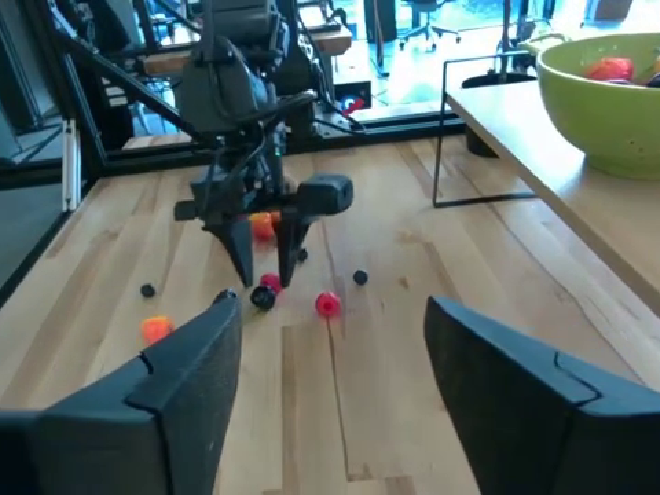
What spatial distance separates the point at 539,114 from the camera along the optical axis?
16.38 inches

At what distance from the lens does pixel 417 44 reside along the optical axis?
4.109m

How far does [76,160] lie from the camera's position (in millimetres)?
683

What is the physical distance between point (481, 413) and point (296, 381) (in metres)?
0.303

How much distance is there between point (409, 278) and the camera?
469mm

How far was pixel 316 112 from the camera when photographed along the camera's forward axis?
2.593ft

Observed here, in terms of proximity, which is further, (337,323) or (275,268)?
(275,268)

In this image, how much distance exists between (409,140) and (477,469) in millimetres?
727

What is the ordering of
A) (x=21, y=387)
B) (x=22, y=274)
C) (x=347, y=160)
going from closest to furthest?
(x=21, y=387), (x=22, y=274), (x=347, y=160)

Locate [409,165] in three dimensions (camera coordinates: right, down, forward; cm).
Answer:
(11.9, -12.5, 69.1)

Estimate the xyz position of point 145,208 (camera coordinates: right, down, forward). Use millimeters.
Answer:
(-275, -58, 647)

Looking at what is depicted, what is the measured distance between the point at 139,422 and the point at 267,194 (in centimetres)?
37.3

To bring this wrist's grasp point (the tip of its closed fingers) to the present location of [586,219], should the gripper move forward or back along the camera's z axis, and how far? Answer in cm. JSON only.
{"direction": "forward", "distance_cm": 16.4}

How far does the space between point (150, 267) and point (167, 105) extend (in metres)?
0.308

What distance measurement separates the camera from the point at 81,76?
0.690m

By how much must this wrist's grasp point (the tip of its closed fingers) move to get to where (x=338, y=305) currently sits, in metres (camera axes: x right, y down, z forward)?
(0.004, 0.037, 0.320)

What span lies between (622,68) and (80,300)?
0.536 m

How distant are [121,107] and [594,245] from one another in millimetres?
833

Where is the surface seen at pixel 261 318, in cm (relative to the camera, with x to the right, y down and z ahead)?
(-6.7, 6.9, 43.4)

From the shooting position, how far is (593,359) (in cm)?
36.9

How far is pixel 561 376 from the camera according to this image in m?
0.068

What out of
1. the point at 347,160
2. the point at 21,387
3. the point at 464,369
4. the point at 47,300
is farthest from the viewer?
the point at 347,160

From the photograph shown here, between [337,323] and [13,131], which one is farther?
[13,131]

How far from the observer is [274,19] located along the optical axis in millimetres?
391

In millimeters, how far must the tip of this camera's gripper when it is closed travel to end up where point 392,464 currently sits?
239

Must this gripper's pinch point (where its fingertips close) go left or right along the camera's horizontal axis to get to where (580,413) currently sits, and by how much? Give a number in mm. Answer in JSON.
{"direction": "right", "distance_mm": 29}
